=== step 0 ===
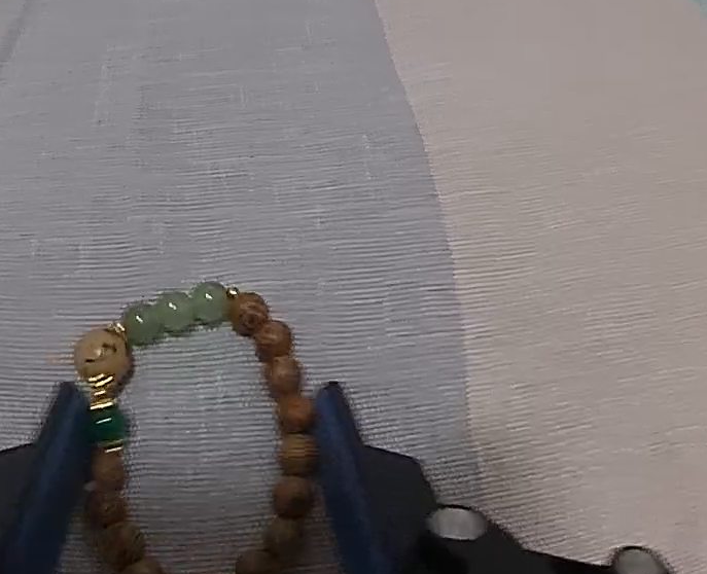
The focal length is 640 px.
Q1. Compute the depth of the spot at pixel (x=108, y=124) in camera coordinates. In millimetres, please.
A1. The depth is 152 millimetres.

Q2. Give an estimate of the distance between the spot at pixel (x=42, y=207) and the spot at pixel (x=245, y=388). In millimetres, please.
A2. Around 66 millimetres.

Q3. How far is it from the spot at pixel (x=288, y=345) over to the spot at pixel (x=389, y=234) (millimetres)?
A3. The distance is about 38 millimetres.

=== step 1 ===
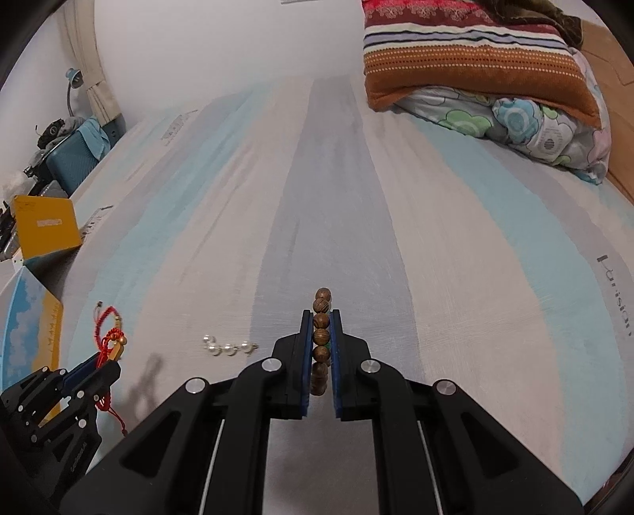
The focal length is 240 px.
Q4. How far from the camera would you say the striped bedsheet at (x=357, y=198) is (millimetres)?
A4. It's about 327 millimetres away.

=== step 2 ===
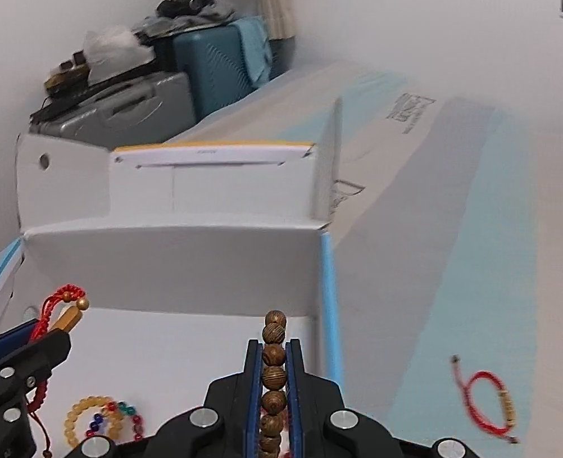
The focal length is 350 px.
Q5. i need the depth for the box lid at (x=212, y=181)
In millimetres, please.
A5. That's 531 millimetres.

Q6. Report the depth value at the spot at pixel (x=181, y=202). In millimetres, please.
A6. Looks like 533 millimetres.

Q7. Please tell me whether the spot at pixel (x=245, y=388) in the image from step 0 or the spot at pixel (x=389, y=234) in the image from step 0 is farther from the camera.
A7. That would be the spot at pixel (x=389, y=234) in the image from step 0.

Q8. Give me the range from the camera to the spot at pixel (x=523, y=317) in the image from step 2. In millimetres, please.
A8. It's 349 millimetres away.

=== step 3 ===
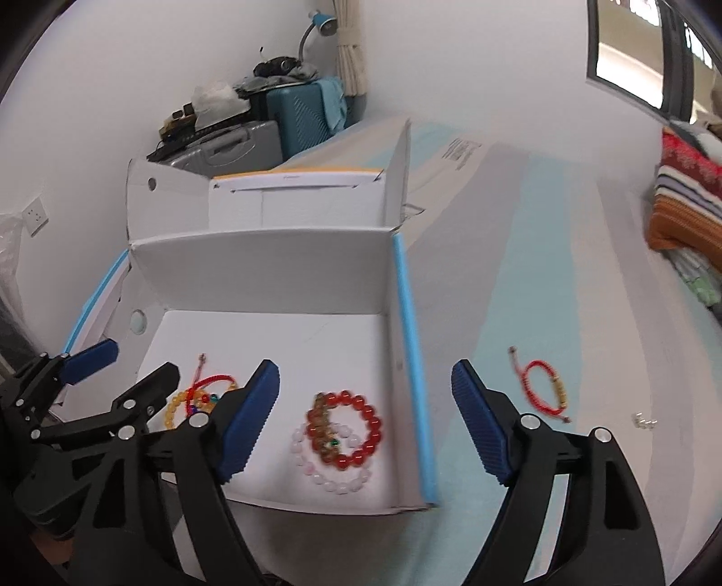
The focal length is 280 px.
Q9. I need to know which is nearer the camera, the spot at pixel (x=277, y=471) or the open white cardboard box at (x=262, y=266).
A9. The spot at pixel (x=277, y=471) is closest.

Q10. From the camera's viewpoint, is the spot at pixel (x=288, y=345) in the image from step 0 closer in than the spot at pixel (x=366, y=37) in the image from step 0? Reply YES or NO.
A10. YES

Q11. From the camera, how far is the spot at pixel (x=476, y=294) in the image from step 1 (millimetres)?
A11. The camera is 210 millimetres from the spot at pixel (x=476, y=294) in the image from step 1.

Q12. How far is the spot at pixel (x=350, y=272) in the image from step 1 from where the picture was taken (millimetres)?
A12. Maybe 244 millimetres.

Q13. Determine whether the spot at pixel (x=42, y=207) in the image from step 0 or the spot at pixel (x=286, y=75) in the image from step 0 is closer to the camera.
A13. The nearer one is the spot at pixel (x=42, y=207) in the image from step 0.

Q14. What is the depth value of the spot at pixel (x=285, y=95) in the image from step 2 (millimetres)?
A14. 996 millimetres, roughly.

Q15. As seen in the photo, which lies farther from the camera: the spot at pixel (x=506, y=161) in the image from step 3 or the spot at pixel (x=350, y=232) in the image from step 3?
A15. the spot at pixel (x=506, y=161) in the image from step 3

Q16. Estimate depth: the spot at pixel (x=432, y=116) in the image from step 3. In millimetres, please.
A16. It's 1022 millimetres away.

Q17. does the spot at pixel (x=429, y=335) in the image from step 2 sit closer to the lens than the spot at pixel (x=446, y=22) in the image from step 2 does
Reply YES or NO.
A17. YES

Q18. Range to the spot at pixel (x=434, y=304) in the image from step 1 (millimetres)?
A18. I'd estimate 211 millimetres.

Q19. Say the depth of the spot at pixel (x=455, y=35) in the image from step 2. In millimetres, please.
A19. That's 922 millimetres.

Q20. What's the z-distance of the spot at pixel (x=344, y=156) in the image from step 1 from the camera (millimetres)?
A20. Maybe 419 millimetres.

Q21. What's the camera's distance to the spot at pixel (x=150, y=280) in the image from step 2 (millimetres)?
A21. Around 347 millimetres.

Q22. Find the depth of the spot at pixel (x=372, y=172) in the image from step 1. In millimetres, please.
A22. It's roughly 375 millimetres from the lens.

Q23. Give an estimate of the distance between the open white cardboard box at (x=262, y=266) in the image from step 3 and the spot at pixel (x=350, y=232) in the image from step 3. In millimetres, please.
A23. roughly 106 millimetres

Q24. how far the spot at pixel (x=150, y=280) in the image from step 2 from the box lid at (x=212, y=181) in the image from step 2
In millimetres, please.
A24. 227 millimetres or so.

